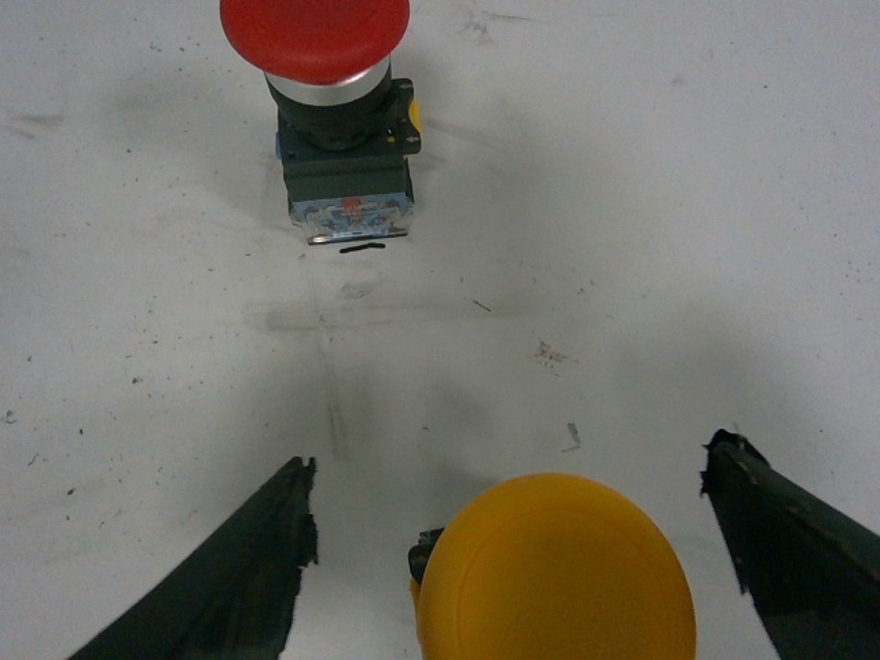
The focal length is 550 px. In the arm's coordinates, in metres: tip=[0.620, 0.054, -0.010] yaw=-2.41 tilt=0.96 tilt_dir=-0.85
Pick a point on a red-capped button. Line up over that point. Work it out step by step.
Red-capped button: at (316, 41)
Going straight down, the gripper lands at: (464, 502)
Offset right in the picture ~ -0.035 m
Offset up in the picture ~ 0.080 m
Picture right, in the arm's axes = (cos(yaw), sin(yaw)) = (cos(-2.41), sin(-2.41)) = (-0.744, -0.668)
Picture up, in the arm's axes = (-sin(yaw), cos(yaw)) = (0.668, -0.744)
Move = offset right * picture right + offset up * picture up = -0.035 * (-0.744, -0.668) + 0.080 * (0.668, -0.744) = (0.079, -0.036) m
Target = tip + move = (0.620, 0.054) + (0.079, -0.036) = (0.699, 0.018) m
Distance to move = sqrt(0.079**2 + (-0.036)**2) = 0.087 m
Lined up already (within 0.02 m)? 0.087 >= 0.02, so no
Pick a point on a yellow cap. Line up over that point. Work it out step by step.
Yellow cap: at (552, 569)
Going straight down, the gripper lands at: (464, 502)
Offset right in the picture ~ 0.007 m
Offset up in the picture ~ -0.019 m
Picture right, in the arm's axes = (cos(yaw), sin(yaw)) = (cos(-2.41), sin(-2.41)) = (-0.744, -0.668)
Picture up, in the arm's axes = (-sin(yaw), cos(yaw)) = (0.668, -0.744)
Move = offset right * picture right + offset up * picture up = 0.007 * (-0.744, -0.668) + (-0.019) * (0.668, -0.744) = (-0.018, 0.009) m
Target = tip + move = (0.620, 0.054) + (-0.018, 0.009) = (0.602, 0.063) m
Distance to move = sqrt((-0.018)**2 + 0.009**2) = 0.02012 m
Lined up already (within 0.02 m)? 0.02012 >= 0.02, so no
